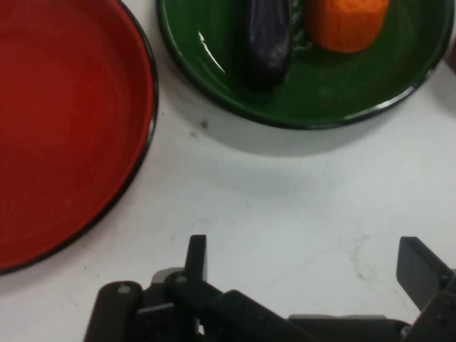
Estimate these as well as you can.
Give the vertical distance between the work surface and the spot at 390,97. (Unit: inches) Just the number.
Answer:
1.1
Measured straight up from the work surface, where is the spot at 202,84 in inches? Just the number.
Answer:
1.3
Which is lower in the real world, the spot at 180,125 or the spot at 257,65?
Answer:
spot at 180,125
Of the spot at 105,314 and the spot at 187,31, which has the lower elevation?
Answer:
spot at 187,31
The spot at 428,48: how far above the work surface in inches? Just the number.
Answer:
1.0
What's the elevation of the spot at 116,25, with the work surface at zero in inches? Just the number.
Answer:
1.3
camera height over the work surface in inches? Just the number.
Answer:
12.0
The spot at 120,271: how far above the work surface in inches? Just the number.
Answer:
0.0
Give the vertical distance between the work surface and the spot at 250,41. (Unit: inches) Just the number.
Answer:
1.7
